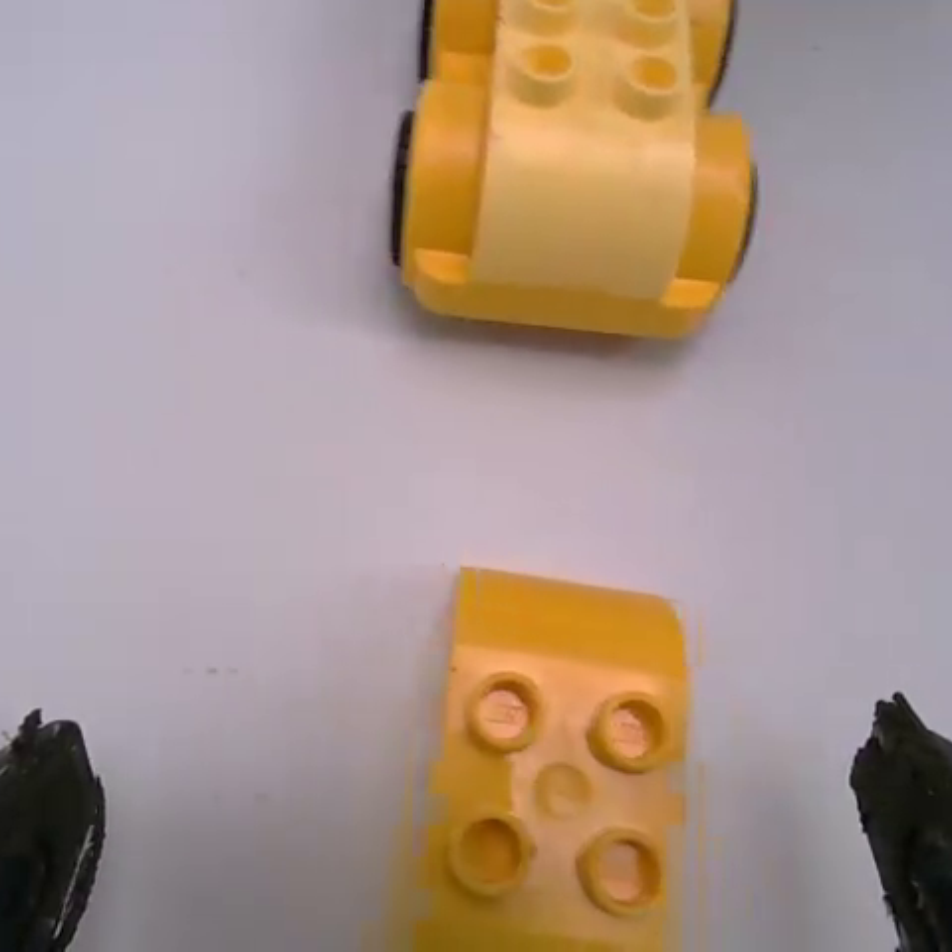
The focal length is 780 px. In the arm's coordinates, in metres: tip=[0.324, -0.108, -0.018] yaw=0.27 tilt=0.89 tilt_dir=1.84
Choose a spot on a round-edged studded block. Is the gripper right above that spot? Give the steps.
Round-edged studded block: at (564, 792)
Where the gripper would land: (465, 764)
Offset right in the picture ≈ 0.012 m
Offset up in the picture ≈ -0.003 m
Picture right, in the arm's axes = (cos(yaw), sin(yaw)) = (cos(0.27), sin(0.27)) = (0.964, 0.267)
Picture up, in the arm's axes = (-sin(yaw), cos(yaw)) = (-0.267, 0.964)
Move = offset right × picture right + offset up × picture up = 0.012 × (0.964, 0.267) + (-0.003) × (-0.267, 0.964) = (0.012, 0.000) m
Target = tip + move = (0.324, -0.108) + (0.012, 0.000) = (0.336, -0.108) m
Distance to move = √(0.012² + 0.000²) = 0.012 m
Lined up (within 0.02 m)? 0.012 < 0.02, so yes
